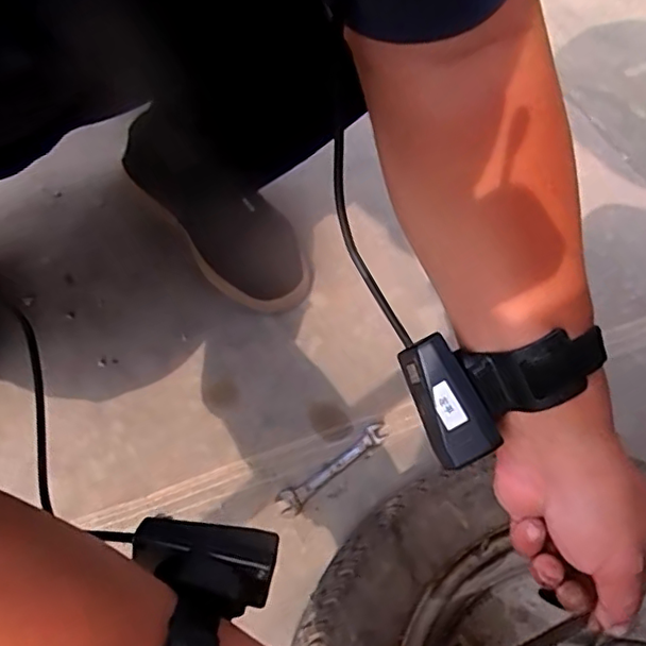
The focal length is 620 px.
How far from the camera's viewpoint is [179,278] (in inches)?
25.80

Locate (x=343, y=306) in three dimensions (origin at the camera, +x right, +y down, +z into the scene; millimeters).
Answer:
(22, -17, 641)

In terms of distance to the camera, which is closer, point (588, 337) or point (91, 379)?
point (588, 337)

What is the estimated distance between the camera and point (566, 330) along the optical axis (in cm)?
32.2

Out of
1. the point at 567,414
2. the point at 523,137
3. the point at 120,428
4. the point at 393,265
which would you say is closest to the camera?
the point at 523,137

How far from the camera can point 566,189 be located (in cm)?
30.9

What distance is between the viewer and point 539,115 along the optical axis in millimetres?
288

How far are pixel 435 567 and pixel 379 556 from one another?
1.55 inches

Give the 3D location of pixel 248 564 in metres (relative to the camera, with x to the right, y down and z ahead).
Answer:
(-0.036, 0.117, 0.299)

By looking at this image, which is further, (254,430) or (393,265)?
(393,265)

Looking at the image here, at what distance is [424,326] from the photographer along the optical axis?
62.5cm

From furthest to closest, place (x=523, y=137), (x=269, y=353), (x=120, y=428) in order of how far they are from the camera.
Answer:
1. (x=269, y=353)
2. (x=120, y=428)
3. (x=523, y=137)

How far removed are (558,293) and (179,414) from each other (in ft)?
1.20

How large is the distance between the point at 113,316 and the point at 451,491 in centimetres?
37.2

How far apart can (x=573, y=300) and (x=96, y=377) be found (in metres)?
0.43

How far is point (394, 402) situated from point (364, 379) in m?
0.04

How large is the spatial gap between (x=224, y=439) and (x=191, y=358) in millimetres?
95

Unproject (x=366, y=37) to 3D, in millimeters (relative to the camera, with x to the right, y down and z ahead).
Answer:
(20, -132, 285)

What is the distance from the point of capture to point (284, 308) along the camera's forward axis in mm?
629

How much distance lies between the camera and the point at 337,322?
0.63 metres

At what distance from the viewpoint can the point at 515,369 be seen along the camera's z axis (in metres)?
0.32

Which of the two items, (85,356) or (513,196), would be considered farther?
(85,356)

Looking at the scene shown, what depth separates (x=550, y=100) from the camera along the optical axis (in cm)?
29.3
